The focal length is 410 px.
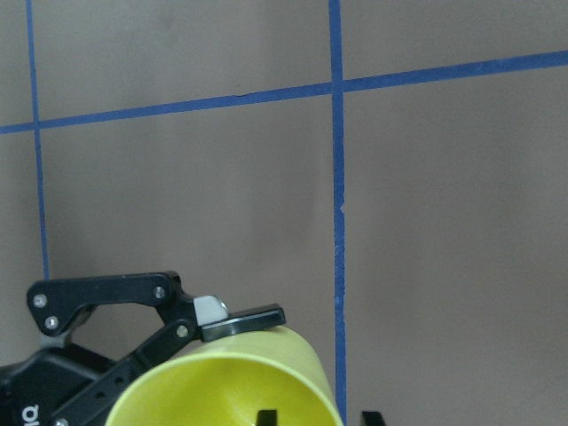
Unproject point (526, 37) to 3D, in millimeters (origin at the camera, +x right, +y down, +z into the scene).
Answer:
(171, -123, 288)

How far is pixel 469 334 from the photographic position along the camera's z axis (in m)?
0.32

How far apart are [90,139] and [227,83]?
0.644 ft

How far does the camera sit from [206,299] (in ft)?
0.64

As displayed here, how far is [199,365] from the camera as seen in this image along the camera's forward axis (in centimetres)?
19.5

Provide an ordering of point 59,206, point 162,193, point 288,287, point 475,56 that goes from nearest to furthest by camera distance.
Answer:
point 475,56
point 288,287
point 162,193
point 59,206

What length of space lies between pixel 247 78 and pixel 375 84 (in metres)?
0.12

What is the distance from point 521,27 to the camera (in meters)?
0.29

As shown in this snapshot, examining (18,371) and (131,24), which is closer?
(18,371)

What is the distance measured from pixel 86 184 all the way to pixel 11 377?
340 mm

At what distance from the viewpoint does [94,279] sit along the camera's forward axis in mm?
188

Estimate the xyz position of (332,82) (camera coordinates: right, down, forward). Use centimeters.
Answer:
(4.1, -11.1, 35.0)

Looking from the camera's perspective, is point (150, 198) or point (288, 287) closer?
point (288, 287)

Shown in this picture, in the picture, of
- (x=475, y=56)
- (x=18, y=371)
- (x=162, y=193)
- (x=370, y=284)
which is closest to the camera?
(x=18, y=371)

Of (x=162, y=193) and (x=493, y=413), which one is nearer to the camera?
(x=493, y=413)

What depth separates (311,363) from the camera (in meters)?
0.18

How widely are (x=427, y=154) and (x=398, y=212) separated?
5.1cm

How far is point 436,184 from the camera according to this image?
32.0 centimetres

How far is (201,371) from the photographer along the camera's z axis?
0.20 m

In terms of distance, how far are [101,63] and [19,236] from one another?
26.6 centimetres

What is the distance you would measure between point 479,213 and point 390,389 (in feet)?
0.54

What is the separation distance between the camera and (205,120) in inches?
16.06

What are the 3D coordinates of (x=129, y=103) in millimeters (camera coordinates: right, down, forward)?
(-170, -119, 449)
